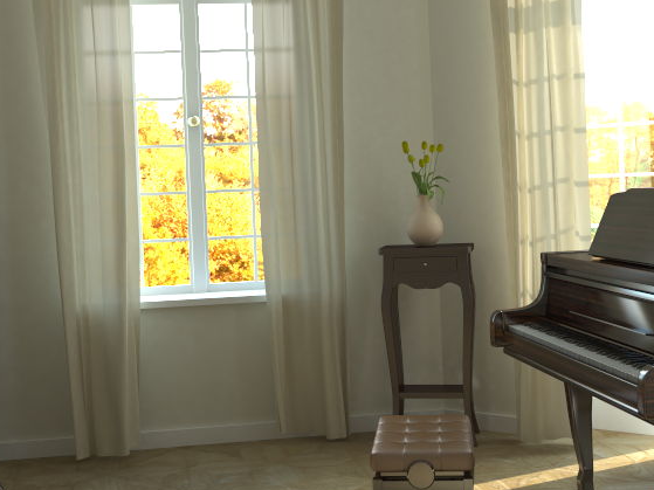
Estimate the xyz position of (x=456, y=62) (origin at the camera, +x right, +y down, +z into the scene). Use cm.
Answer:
(78, -109, 616)

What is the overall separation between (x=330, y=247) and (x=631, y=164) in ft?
5.85

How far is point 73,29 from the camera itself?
19.0 feet

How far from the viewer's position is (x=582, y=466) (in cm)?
463

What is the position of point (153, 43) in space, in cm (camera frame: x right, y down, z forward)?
(-106, -124, 631)

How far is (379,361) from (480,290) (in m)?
0.75

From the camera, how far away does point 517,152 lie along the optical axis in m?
5.79

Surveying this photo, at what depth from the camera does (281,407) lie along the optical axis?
6025 millimetres

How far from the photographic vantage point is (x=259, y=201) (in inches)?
255

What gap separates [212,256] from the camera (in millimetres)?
6441

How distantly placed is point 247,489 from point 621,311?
223 centimetres

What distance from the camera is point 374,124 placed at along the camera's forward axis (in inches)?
245

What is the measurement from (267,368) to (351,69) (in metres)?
1.86

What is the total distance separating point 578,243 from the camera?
5642mm

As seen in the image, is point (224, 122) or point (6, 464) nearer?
point (6, 464)

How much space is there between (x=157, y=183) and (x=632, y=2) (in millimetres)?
2998

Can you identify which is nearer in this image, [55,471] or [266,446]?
[55,471]

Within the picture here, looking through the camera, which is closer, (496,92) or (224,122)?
(496,92)

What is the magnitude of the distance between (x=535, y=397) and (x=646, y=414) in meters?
2.65

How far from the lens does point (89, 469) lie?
572 cm

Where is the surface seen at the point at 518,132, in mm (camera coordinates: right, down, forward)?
(1068, -625, 5747)
